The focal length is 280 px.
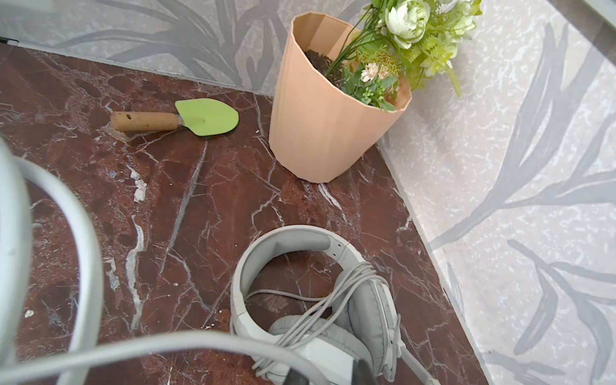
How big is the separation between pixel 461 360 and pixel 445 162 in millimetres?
334

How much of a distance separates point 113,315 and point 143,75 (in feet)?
1.172

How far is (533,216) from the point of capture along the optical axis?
41.3cm

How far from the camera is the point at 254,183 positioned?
45.6 centimetres

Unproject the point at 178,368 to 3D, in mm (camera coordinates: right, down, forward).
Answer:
(-130, 168, 287)

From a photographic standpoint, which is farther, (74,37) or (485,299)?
(74,37)

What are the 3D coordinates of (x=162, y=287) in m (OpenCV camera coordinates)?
(-0.162, 0.101, 0.324)

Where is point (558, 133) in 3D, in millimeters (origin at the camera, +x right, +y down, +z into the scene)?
(362, -79, 391)

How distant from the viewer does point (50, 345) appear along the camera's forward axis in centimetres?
26.3

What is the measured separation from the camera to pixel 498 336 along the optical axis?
0.447 m

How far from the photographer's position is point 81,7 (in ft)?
1.570

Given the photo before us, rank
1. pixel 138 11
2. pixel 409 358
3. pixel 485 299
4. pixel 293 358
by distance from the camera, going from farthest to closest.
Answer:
pixel 138 11
pixel 485 299
pixel 409 358
pixel 293 358

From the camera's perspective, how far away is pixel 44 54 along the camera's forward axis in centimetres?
43.6

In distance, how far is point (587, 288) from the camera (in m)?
0.353

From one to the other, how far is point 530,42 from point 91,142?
0.641 metres

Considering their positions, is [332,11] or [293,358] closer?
[293,358]

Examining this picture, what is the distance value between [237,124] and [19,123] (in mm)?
267

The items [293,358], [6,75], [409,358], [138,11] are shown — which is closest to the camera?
[293,358]

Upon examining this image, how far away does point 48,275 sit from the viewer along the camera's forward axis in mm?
292

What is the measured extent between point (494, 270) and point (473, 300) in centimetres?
6.8

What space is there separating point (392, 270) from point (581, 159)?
304 mm

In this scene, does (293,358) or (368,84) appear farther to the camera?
(368,84)

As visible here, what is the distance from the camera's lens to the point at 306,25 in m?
0.446
